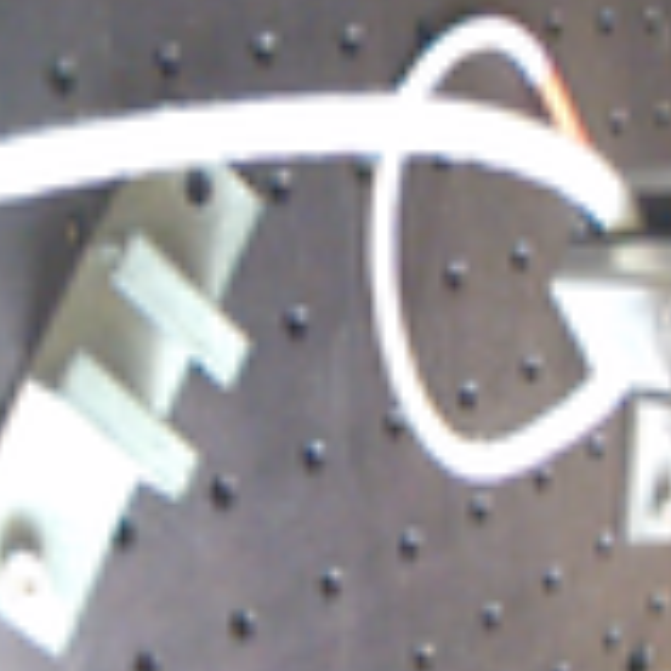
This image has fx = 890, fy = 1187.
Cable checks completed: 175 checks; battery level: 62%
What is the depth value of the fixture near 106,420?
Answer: 15.9cm.
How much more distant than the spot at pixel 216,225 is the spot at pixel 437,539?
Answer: 3.9cm.
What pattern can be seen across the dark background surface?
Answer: It has small dark round holes spaced out in a regular grid.
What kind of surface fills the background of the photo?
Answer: It is a dark grey board or panel.
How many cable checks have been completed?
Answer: 175 checks
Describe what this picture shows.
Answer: A blurry close-up shows a thick white cable and a thinner looping white one over a dark perforated board, with pale metal-looking pieces on the left and right.
